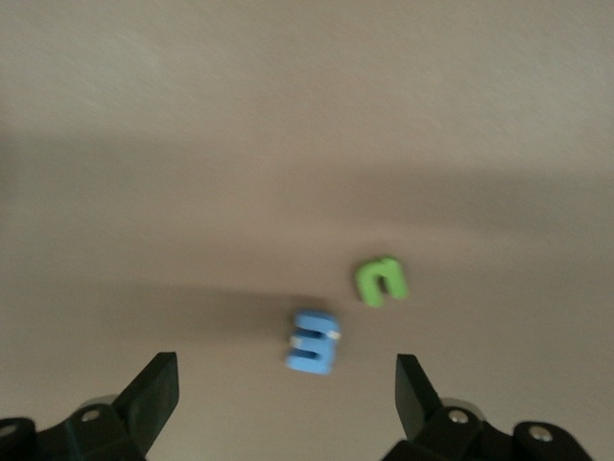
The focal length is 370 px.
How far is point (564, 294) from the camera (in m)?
0.21
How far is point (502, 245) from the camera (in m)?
0.20
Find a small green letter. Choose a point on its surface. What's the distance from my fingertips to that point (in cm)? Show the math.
Where the fingertips would meet: pixel (286, 375), depth ≈ 16.4 cm
Small green letter: pixel (387, 269), depth ≈ 20.1 cm
Ahead = object depth − fingertip depth = 20.1 − 16.4 = 3.7 cm
Right of the fingertips ≈ 5.2 cm
Down from the fingertips ≈ -4.4 cm
Total distance = √(ahead² + right² + down²) = √(3.7² + 5.2² + (-4.4)²) = 7.8 cm
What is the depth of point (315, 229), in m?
0.20
